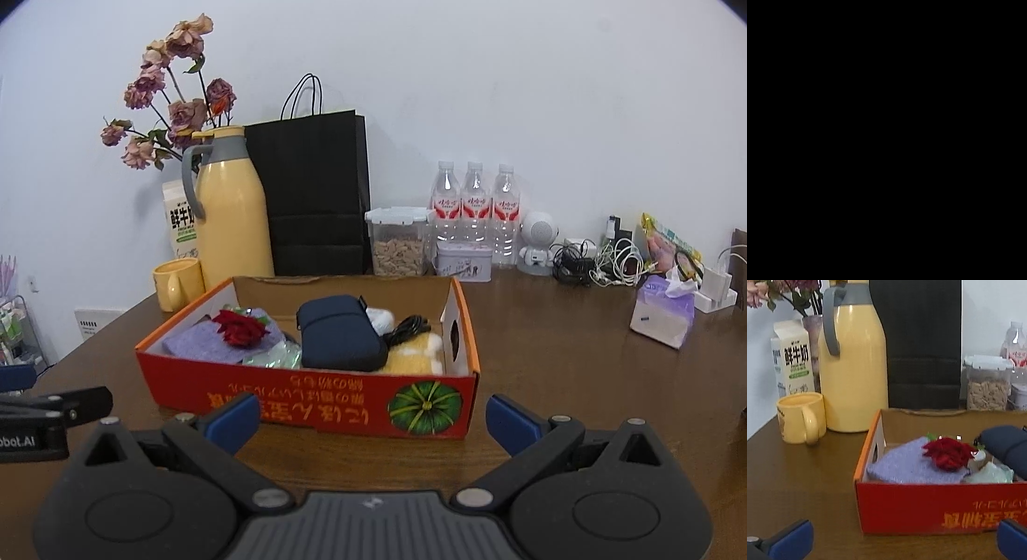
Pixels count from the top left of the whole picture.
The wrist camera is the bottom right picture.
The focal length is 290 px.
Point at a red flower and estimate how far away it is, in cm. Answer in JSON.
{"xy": [947, 453], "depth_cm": 31.5}
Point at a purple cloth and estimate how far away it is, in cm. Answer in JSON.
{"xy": [908, 464], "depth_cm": 33.3}
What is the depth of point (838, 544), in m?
0.30
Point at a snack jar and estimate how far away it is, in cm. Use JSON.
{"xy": [987, 387], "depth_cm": 64.5}
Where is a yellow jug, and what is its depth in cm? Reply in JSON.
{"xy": [852, 354], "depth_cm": 50.7}
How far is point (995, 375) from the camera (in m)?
0.63
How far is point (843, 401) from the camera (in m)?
0.54
